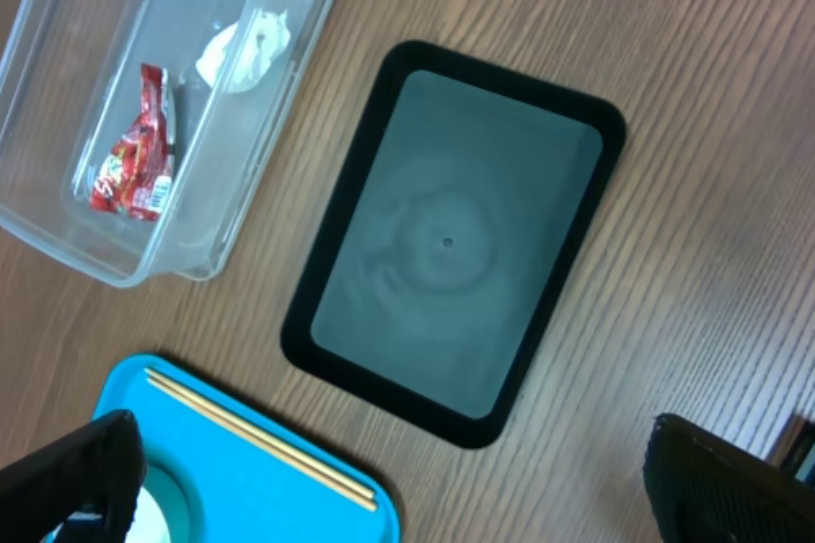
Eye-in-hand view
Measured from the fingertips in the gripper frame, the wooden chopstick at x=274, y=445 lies 10 cm to the left, 28 cm down and 27 cm forward.
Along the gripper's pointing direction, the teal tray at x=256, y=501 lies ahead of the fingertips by 26 cm.
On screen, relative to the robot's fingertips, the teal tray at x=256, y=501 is lower.
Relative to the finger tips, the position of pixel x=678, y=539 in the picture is lower.
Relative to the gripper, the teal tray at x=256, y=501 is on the left.
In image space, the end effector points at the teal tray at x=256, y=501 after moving down.
